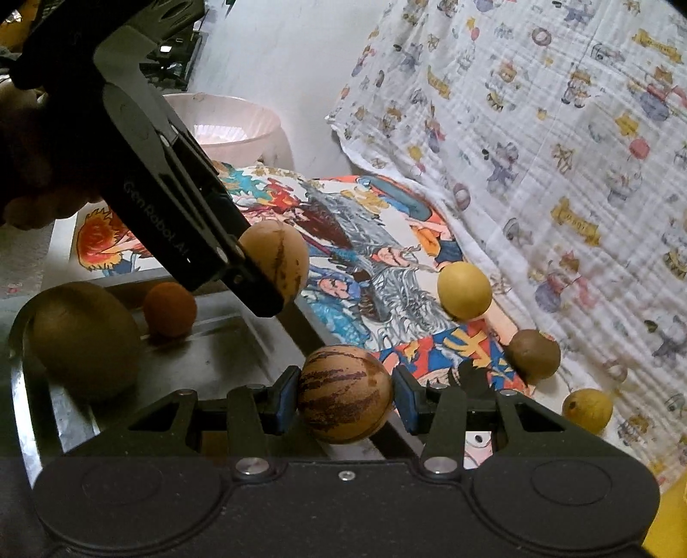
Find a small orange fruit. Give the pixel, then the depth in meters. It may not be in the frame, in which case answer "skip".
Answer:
(169,309), 0.162 meters
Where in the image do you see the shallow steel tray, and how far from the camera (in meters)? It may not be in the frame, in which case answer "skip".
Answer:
(240,343), 0.197 meters
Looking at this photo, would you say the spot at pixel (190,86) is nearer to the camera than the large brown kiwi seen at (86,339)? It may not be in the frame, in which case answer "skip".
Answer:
No.
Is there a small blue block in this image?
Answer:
No.
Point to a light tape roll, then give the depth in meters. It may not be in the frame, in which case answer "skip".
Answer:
skip
